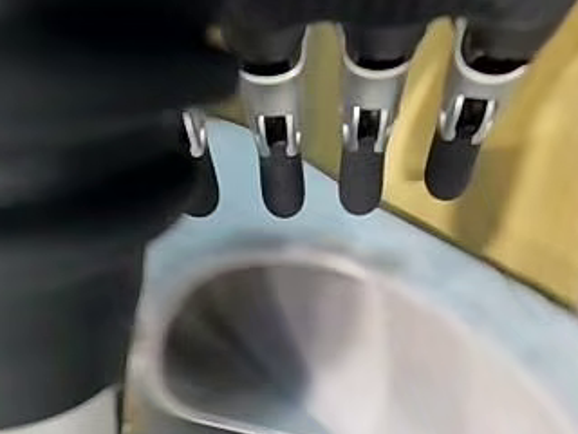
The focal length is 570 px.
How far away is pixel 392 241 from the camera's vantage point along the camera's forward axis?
0.179 m

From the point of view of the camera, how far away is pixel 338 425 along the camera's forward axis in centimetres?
19.8

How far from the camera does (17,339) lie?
0.052 meters

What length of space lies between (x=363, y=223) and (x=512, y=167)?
0.071 meters

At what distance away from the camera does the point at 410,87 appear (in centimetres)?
23.4

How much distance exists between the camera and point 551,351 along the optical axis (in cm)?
16.0

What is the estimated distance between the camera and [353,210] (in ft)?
0.597

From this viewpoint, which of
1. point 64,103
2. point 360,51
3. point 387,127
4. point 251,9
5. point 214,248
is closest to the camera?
point 64,103

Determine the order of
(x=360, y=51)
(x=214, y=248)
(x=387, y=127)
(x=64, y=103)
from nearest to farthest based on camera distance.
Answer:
1. (x=64, y=103)
2. (x=360, y=51)
3. (x=387, y=127)
4. (x=214, y=248)

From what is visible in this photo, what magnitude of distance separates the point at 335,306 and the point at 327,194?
38 mm

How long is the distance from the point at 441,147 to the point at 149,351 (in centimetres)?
11.9

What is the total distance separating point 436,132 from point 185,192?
0.105m

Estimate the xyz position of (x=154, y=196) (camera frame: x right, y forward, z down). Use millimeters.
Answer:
(-13, 56, -2)

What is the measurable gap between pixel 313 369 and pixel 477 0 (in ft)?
0.475

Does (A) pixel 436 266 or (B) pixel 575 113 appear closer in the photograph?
(A) pixel 436 266

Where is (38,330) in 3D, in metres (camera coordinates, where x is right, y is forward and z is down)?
(-0.024, 0.053, 0.011)

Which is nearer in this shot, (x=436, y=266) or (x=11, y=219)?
(x=11, y=219)

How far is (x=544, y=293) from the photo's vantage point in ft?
0.663

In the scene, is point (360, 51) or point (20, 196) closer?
point (20, 196)

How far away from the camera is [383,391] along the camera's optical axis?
7.54 inches

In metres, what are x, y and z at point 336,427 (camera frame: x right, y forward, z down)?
(0.018, 0.198, 0.076)

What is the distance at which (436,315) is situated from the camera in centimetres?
17.0
